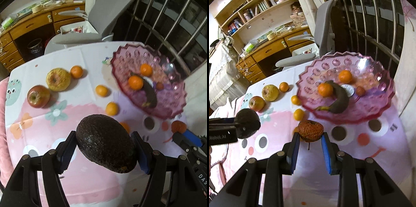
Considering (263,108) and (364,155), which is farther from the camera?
(263,108)

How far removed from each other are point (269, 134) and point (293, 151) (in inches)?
9.64

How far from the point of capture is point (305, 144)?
238 millimetres

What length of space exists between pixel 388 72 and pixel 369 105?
0.120m

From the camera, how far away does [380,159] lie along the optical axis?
6.32 inches

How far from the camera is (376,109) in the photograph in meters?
0.173

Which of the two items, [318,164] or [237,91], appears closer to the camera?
[318,164]

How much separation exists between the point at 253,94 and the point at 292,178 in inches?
17.76

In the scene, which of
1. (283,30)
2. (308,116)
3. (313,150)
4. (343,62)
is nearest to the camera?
(313,150)

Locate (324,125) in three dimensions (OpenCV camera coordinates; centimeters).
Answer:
(3.2, 6.0, 25.4)

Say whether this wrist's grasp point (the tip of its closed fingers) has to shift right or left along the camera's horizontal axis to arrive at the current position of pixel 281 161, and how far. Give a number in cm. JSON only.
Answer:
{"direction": "left", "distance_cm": 2.4}

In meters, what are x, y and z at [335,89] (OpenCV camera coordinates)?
(0.067, -0.041, 0.272)

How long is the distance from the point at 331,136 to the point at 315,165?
0.274ft

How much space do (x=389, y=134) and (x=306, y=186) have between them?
0.246 meters

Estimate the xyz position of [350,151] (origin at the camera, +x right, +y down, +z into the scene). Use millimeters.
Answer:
(91, 112, 197)

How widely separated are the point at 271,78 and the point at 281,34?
2.953ft

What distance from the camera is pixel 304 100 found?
0.781ft

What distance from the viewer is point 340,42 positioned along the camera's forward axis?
72.7 centimetres

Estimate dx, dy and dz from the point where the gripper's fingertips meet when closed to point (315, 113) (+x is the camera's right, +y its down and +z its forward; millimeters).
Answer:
(7, -24, 76)

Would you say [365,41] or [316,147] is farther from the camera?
[365,41]

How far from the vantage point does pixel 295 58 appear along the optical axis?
1.597ft

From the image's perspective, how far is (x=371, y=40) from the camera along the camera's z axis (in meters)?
0.362

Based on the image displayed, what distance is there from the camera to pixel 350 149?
0.200 metres

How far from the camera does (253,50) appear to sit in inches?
38.47

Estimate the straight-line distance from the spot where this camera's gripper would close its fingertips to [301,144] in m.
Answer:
0.135

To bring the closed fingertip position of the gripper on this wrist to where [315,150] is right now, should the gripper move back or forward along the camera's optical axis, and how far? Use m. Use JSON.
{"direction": "forward", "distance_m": 0.096}

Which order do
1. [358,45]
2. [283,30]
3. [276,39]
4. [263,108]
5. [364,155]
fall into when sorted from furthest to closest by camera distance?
[283,30], [276,39], [358,45], [263,108], [364,155]
